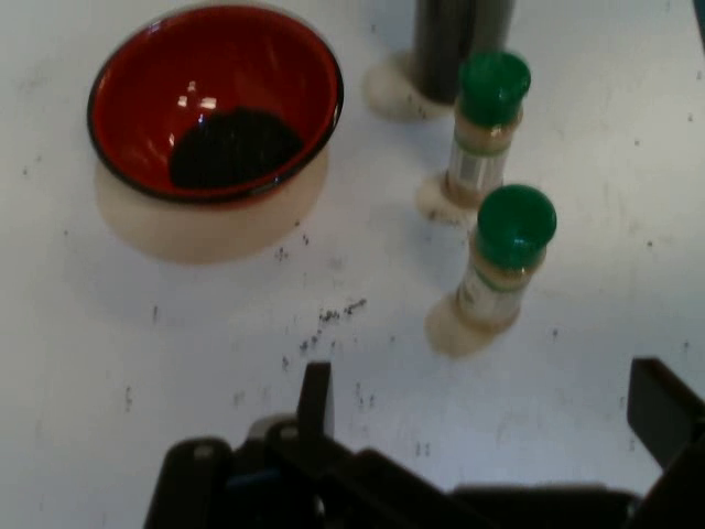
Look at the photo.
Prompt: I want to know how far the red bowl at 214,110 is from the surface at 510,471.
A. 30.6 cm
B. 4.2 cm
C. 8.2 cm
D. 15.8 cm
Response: A

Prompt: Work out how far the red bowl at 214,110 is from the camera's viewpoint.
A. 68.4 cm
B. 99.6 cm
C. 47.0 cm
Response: C

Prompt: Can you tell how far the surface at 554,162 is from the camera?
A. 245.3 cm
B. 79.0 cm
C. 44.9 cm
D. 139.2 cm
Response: C

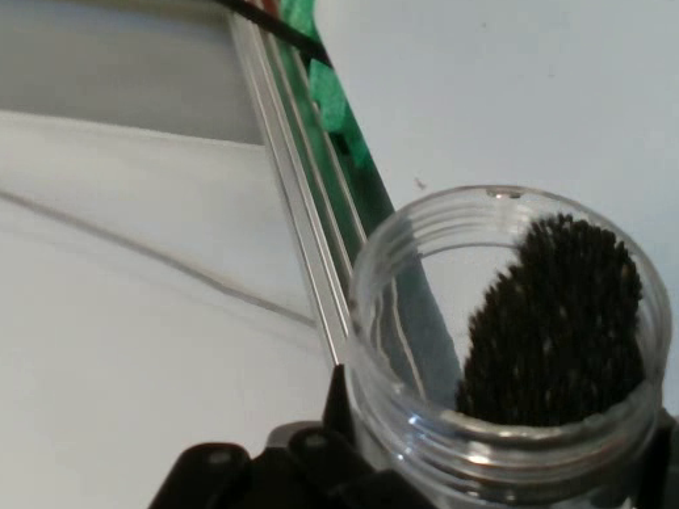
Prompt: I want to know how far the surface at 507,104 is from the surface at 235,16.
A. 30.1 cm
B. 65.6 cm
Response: B

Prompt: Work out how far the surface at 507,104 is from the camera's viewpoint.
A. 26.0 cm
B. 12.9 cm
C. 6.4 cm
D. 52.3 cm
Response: D

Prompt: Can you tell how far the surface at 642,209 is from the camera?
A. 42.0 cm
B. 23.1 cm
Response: A

